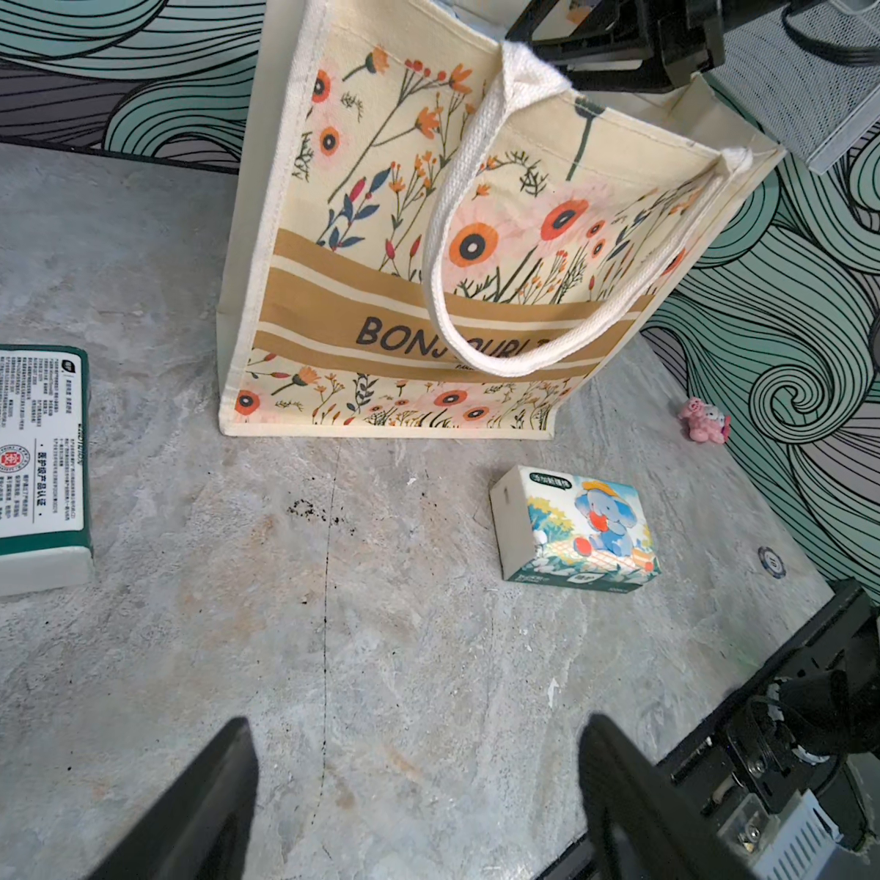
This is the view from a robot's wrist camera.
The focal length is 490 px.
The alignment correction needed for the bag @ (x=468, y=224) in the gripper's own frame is 1.2 inches right and 2.7 inches up.
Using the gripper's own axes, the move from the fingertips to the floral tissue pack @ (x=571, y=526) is 5.3 inches right, 6.4 inches down and 11.6 inches forward.
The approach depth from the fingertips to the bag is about 10.0 inches.
